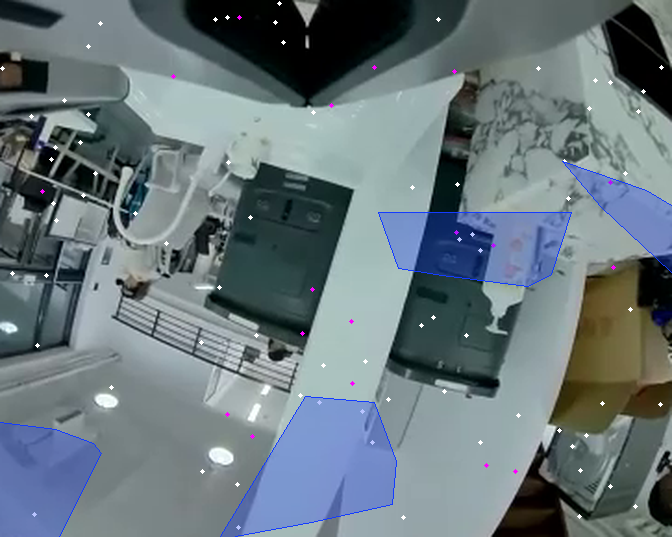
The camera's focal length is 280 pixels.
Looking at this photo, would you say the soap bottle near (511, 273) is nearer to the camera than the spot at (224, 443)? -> yes
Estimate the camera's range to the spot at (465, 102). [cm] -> 90.0 centimeters
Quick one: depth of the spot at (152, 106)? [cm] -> 56.7 centimeters
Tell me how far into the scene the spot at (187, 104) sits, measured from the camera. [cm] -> 54.3 centimeters
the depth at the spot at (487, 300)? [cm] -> 104.7 centimeters
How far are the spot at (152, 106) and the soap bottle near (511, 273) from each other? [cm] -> 102.0 centimeters
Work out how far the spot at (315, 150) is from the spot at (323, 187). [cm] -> 40.5 centimeters
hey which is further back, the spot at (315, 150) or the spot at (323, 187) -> the spot at (323, 187)
